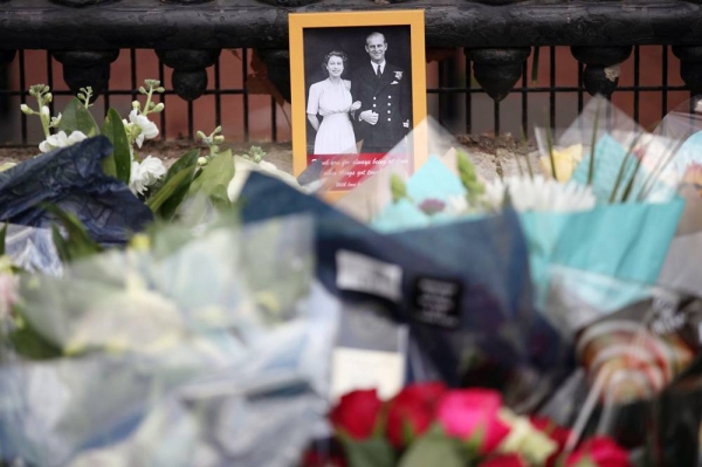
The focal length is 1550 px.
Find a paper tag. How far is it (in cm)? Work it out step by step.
Pixel: (366, 371)
Edge pixels: (331, 371), (404, 372)
Apparent size = √((404 − 331)² + (372 − 371)²) = 73 px
Physical size ≈ 7.0 cm
Depth = focal length × physical size / apparent size = 1550 × 7.0 / 73 = 148.6 cm
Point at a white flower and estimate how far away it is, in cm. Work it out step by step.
Pixel: (539, 194)
Edge pixels: (486, 190), (594, 199)
Apparent size = √((594 − 486)² + (199 − 190)²) = 108 px
Physical size ≈ 11.9 cm
Depth = focal length × physical size / apparent size = 1550 × 11.9 / 108 = 170.8 cm
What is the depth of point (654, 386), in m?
1.51
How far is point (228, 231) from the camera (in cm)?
148.9
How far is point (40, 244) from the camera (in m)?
1.86
